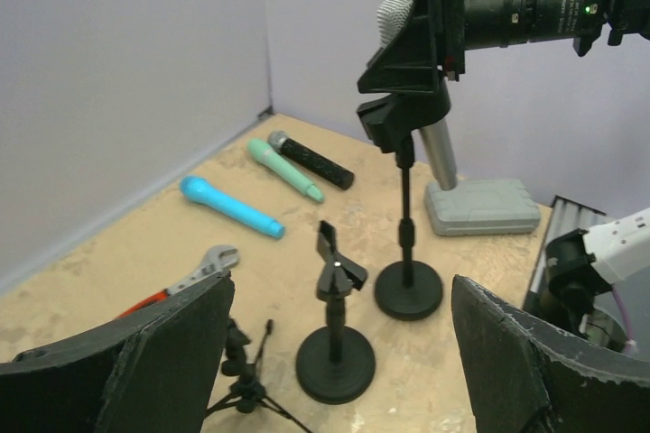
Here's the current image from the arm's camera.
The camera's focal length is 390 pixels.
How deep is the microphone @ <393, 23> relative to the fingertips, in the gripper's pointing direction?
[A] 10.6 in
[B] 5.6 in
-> [A]
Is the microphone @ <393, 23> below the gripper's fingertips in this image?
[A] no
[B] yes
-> [A]
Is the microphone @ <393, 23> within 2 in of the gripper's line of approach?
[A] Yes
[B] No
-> [A]
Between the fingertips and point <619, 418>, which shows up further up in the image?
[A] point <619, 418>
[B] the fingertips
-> [B]
